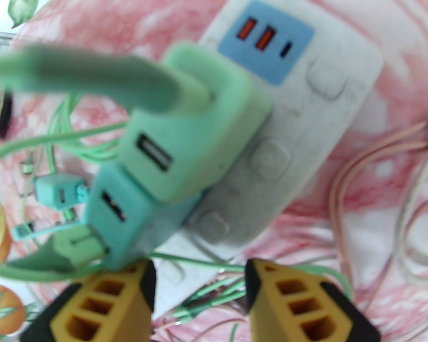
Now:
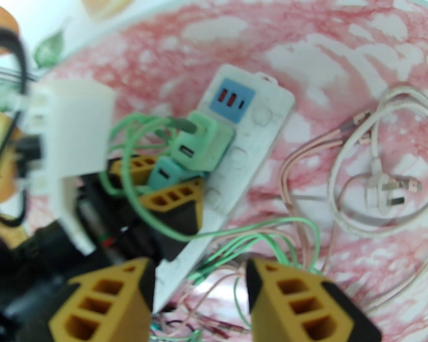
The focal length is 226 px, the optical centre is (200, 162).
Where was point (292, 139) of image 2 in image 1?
[360, 126]
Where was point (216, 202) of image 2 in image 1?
[219, 237]
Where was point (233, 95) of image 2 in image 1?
[269, 30]
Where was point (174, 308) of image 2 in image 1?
[154, 330]
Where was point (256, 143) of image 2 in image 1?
[314, 130]
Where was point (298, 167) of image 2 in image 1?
[362, 177]
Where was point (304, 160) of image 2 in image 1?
[372, 166]
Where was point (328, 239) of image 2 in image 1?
[376, 282]
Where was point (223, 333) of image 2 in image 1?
out of view
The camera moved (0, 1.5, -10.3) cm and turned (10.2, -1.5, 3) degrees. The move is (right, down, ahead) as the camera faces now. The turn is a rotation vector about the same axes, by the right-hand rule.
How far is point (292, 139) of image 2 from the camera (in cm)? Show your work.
Same point in image 1: (360, 126)
Lens distortion: too large to triangulate
Depth by eye ≈ 19.6 cm
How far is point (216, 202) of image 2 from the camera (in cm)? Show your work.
Same point in image 1: (219, 237)
Lens distortion: small
With the camera's turn undone = (219, 237) rotated by (-10.2, 1.5, -3) degrees = (232, 284)
Parallax in y = 284 − 202 = 82 px
Pixels from centre = 284 − 162 = 122 px
Depth = (focal length × move down − pixels from centre × move ahead) ÷ parallax = (226 × 1.5 − 122 × (-10.3)) ÷ 82 = (339 − (-1256.6)) ÷ 82 = 1595.6 ÷ 82 = 19.5 cm
